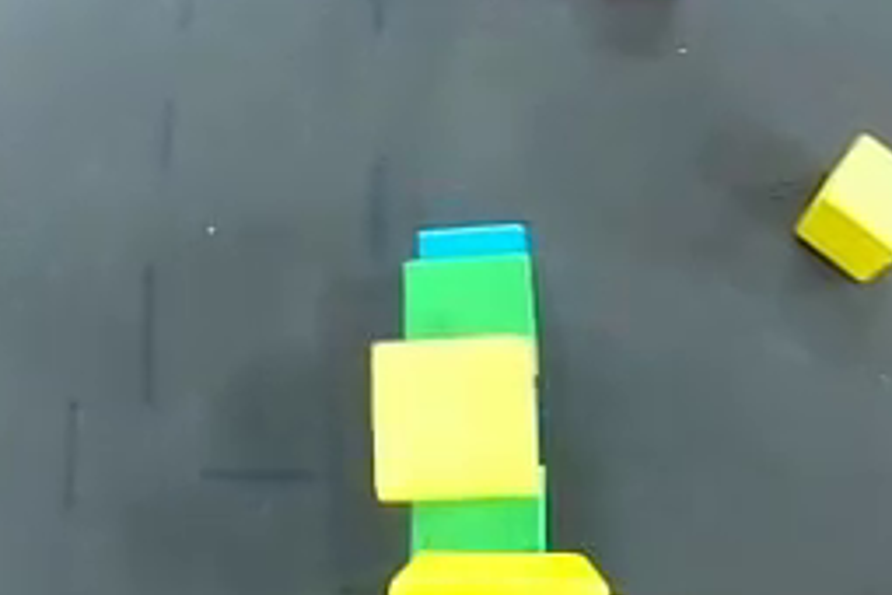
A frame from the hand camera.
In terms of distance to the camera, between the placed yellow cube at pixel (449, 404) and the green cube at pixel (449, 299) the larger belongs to the green cube.
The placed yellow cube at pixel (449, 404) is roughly 0.031 m across.
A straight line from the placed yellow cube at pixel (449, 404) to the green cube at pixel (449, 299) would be 0.040 m long.
